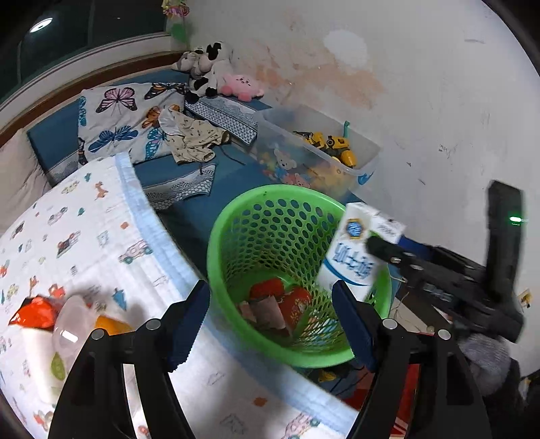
Is the green perforated basket at (270, 216) farther from the camera than the point at (293, 381)? Write 1 for yes and 0 for no.
Answer:
1
Length of the straight line joining the green perforated basket at (270, 216) and the patterned white blanket at (101, 236)? No need to be exact.
Answer:
0.28m.
Does the butterfly pillow at (118, 122) or the carton at (354, 247) sit farther from the camera?
Answer:
The butterfly pillow.
What distance is the patterned white blanket at (101, 236) from the camera at? No need to be exact.
Answer:
0.23m.
depth of the point at (443, 191)
No need to be exact.
Answer:
0.58m.
